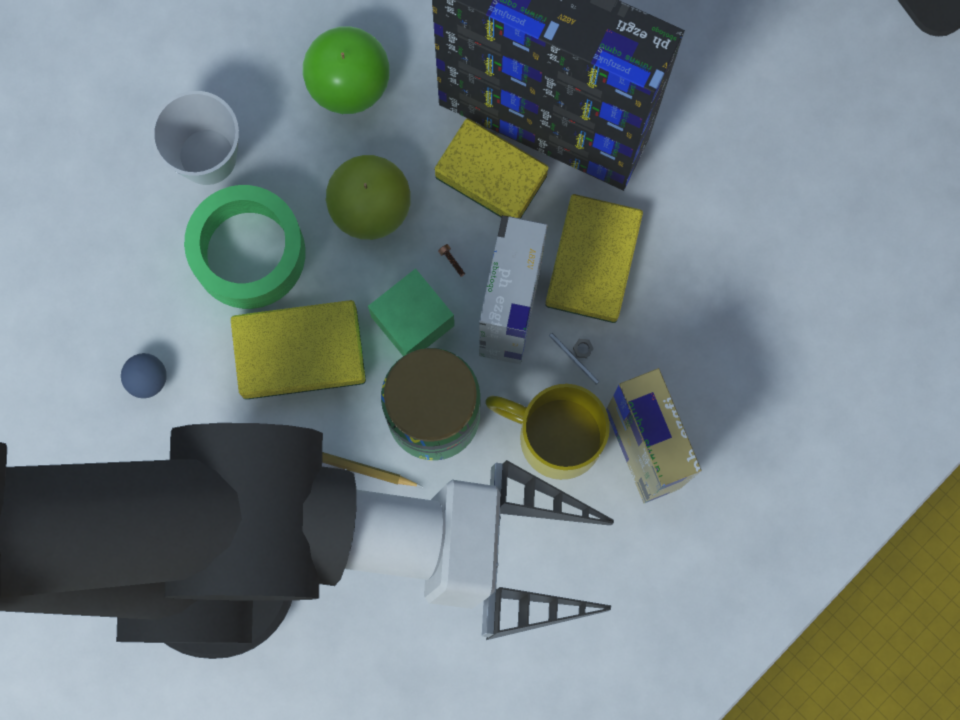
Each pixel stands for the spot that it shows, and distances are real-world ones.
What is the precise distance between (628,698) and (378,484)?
11.43 inches

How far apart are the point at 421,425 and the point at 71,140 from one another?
1.487 ft

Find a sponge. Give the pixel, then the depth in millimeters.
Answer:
[297,350], 1640 millimeters

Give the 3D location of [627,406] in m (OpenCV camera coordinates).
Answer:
(0.120, 0.038, 1.504)

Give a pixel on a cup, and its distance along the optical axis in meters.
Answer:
(196, 136), 1.698 meters

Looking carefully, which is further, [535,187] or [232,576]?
[535,187]

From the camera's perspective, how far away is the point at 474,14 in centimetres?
142.2

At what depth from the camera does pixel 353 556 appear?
4.203 ft

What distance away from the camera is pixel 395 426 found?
1540 millimetres

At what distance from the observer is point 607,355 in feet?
5.480

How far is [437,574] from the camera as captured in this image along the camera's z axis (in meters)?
1.299

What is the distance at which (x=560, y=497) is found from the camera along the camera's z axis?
4.434 feet

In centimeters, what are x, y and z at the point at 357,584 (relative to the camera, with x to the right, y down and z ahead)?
(-10.9, 19.9, 163.7)

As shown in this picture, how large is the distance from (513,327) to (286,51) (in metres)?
0.397

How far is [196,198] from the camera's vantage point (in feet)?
5.555

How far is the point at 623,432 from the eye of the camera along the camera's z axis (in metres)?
1.594

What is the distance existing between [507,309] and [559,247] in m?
0.177

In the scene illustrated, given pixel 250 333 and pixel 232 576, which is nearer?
pixel 232 576
